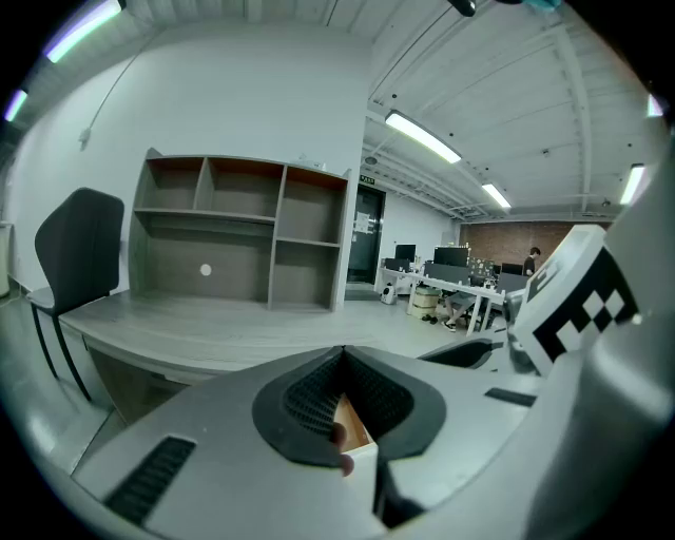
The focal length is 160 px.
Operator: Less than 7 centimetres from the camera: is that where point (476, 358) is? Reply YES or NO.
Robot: NO
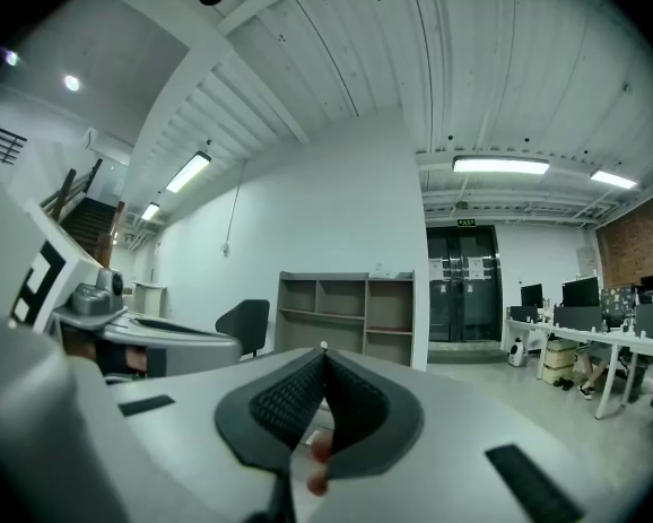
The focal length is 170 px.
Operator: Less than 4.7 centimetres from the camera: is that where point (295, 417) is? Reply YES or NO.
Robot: NO
